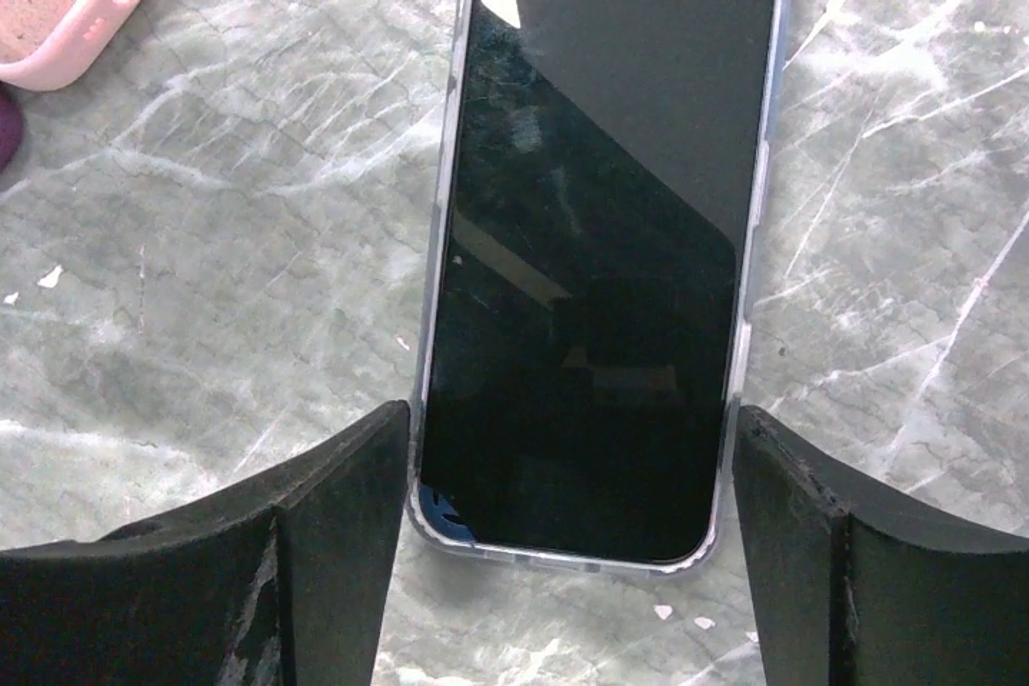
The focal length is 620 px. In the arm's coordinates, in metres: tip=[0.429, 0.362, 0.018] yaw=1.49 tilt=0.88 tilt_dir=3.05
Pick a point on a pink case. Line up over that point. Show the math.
Pink case: pixel (66, 53)
Spot straight below the gripper: (577, 418)
Gap right in the picture ≈ -0.119 m
Gap up in the picture ≈ 0.086 m
Picture right, in the arm's axes = (cos(yaw), sin(yaw)) = (cos(1.49), sin(1.49)) = (0.081, 0.997)
Picture up, in the arm's axes = (-sin(yaw), cos(yaw)) = (-0.997, 0.081)
Move = gap right × picture right + gap up × picture up = -0.119 × (0.081, 0.997) + 0.086 × (-0.997, 0.081) = (-0.095, -0.112) m
New position = tip + move = (0.429, 0.362) + (-0.095, -0.112) = (0.334, 0.250) m
Length of the move = √((-0.095)² + (-0.112)²) = 0.147 m
Lined up before the move (within 0.02 m)? 0.147 ≥ 0.02, so no
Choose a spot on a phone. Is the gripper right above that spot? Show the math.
Phone: pixel (600, 193)
Spot straight below the gripper: (577, 418)
Gap right in the picture ≈ 0.006 m
Gap up in the picture ≈ 0.053 m
Picture right, in the arm's axes = (cos(yaw), sin(yaw)) = (cos(1.49), sin(1.49)) = (0.081, 0.997)
Picture up, in the arm's axes = (-sin(yaw), cos(yaw)) = (-0.997, 0.081)
Move = gap right × picture right + gap up × picture up = 0.006 × (0.081, 0.997) + 0.053 × (-0.997, 0.081) = (-0.052, 0.010) m
New position = tip + move = (0.429, 0.362) + (-0.052, 0.010) = (0.377, 0.372) m
Length of the move = √((-0.052)² + 0.010²) = 0.053 m
Lined up (within 0.02 m)? 0.053 ≥ 0.02, so no
